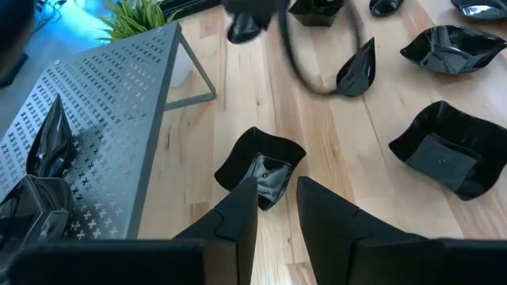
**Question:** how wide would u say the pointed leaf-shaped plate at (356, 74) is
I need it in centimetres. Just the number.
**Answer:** 4.5

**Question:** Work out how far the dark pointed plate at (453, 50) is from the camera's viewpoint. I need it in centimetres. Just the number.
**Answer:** 31.6

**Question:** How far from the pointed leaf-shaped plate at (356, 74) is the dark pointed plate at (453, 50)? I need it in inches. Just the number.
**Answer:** 4.5

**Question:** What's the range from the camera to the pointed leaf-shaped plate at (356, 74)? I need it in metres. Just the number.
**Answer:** 0.352

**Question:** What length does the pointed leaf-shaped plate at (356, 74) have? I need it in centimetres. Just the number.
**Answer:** 6.8

